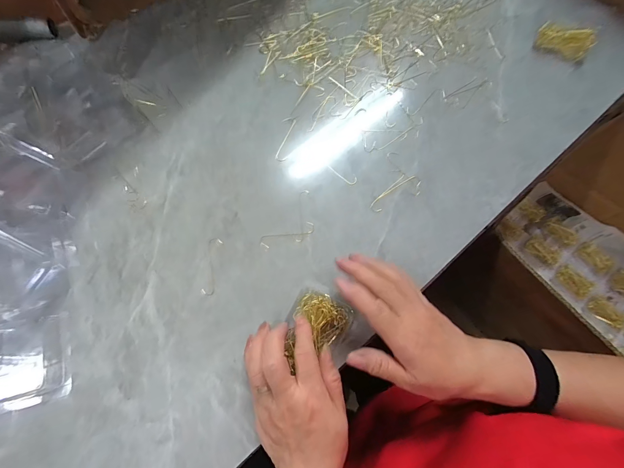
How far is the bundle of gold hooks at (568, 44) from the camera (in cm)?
44.1
